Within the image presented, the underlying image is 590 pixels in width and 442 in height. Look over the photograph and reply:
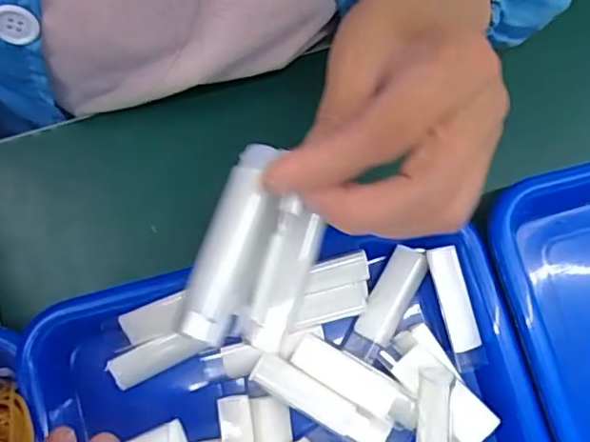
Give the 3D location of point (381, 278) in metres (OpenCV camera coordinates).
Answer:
(0.048, 0.032, 0.334)

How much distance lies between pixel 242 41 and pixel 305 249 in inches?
5.53

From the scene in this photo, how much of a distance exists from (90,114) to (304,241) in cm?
19.8

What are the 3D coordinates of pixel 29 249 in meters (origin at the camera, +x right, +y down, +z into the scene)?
(-0.155, 0.016, 0.349)

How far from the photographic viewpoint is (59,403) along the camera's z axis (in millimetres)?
303

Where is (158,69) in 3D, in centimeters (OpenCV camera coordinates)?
(-7.4, -8.2, 32.1)

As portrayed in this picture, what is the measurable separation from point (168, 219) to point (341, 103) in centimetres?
16.9

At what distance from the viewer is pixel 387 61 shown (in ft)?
0.72

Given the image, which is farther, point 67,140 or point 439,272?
point 67,140

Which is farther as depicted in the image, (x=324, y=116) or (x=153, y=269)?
(x=153, y=269)

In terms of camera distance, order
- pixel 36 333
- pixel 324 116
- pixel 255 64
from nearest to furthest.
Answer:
pixel 324 116 → pixel 36 333 → pixel 255 64

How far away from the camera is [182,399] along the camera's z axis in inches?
12.70

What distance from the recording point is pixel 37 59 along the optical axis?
0.964 feet

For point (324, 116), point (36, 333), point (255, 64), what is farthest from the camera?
point (255, 64)

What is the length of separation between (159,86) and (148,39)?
0.139 ft

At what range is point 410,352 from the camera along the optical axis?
31.4 centimetres

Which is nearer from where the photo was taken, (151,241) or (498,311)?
(498,311)

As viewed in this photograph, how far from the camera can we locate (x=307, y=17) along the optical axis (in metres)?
0.31

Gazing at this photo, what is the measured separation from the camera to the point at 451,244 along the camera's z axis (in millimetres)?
324

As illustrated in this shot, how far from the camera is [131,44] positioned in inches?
11.80

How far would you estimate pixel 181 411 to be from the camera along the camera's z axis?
32.0cm

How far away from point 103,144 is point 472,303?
0.23 meters
